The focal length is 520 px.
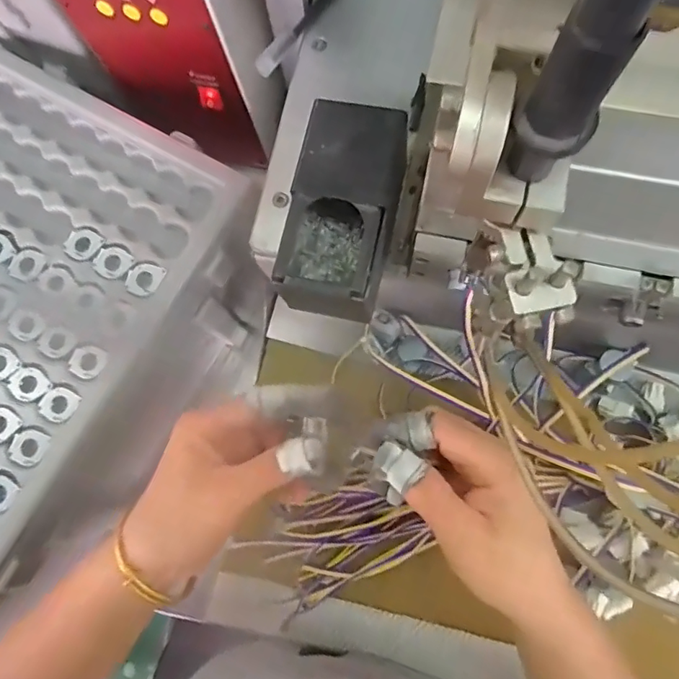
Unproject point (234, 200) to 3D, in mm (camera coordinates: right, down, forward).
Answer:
(-79, -106, 388)

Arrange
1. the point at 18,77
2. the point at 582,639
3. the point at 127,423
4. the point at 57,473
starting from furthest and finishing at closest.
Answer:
the point at 18,77 → the point at 127,423 → the point at 57,473 → the point at 582,639

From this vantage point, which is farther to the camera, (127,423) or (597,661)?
(127,423)

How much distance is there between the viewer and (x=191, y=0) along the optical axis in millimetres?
325

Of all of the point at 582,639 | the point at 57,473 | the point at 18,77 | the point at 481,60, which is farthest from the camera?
the point at 18,77

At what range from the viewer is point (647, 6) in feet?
0.333

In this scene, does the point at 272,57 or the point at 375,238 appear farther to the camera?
the point at 272,57

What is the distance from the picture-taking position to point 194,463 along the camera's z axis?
0.257 m

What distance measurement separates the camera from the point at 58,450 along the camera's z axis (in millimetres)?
360

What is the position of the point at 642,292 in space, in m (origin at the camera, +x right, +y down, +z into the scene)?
(0.157, -0.025, 0.267)

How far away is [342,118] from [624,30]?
192 mm

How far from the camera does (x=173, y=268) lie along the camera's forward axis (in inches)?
15.18

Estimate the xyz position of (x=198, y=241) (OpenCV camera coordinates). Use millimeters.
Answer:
(-105, -74, 384)

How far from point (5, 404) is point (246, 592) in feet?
0.748

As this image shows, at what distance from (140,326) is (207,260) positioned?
0.069 metres

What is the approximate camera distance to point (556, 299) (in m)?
0.177

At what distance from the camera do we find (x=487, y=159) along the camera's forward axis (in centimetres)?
14.5

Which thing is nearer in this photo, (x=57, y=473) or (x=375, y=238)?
(x=375, y=238)

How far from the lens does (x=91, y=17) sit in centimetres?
36.6

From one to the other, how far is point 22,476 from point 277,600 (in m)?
0.206

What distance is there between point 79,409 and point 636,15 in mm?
380

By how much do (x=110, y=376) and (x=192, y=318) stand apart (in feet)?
0.238

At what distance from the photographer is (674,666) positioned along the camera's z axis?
1.413 ft
